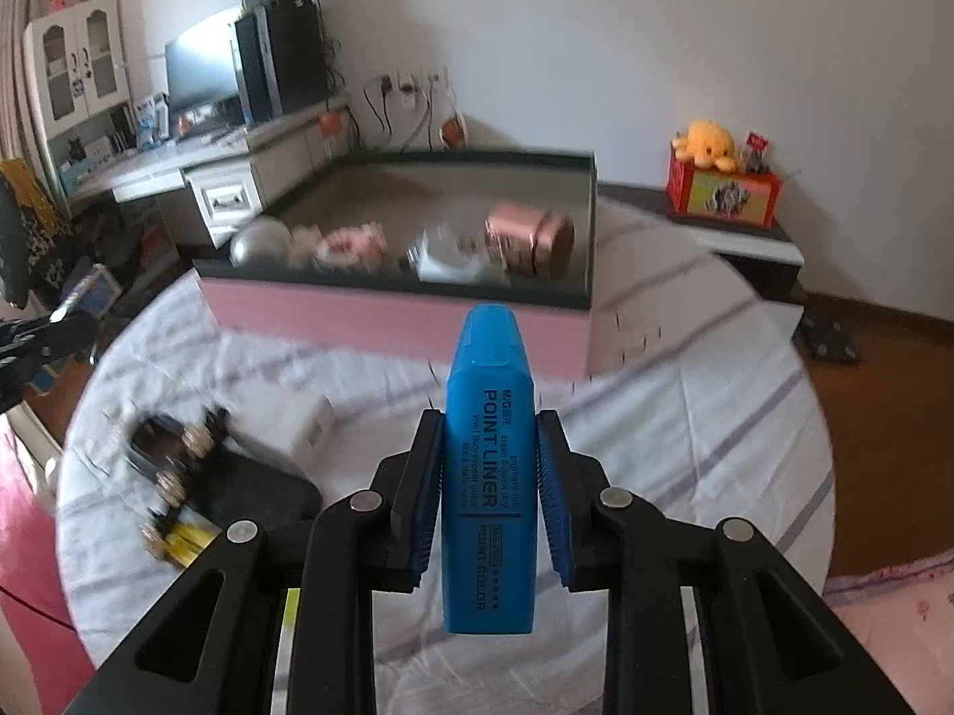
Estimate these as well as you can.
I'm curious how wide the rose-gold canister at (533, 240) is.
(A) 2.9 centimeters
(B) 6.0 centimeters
B
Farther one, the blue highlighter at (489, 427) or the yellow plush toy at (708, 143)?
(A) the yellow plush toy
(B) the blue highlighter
A
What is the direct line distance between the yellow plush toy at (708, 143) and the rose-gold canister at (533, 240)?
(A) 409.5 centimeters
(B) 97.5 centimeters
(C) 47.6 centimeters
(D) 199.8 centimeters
B
